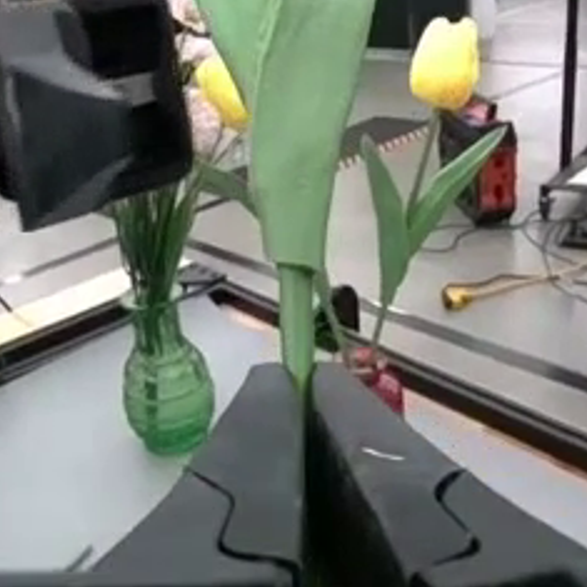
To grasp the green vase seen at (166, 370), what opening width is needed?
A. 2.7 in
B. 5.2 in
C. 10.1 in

A.

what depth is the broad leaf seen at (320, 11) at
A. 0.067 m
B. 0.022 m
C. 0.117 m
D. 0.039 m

C.

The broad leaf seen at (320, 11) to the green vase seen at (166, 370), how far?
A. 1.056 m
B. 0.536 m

B.

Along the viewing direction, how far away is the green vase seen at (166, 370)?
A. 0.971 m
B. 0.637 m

B.

